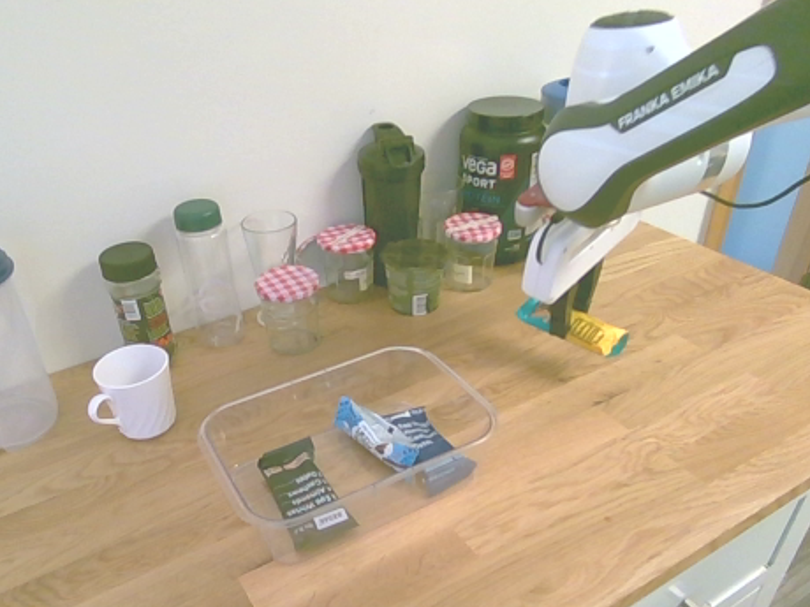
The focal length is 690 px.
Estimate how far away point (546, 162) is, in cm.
56.7
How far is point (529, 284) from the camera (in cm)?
71.3
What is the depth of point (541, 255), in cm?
68.3
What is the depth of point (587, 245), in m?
0.724
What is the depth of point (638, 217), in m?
0.791
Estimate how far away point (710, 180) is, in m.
0.572
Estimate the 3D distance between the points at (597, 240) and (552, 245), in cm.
8.8
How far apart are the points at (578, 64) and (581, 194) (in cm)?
15.8
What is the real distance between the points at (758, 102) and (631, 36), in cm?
20.4
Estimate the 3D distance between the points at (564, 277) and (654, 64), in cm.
21.0
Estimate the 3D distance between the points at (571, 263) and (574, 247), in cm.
1.6
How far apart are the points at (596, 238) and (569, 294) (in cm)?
6.7
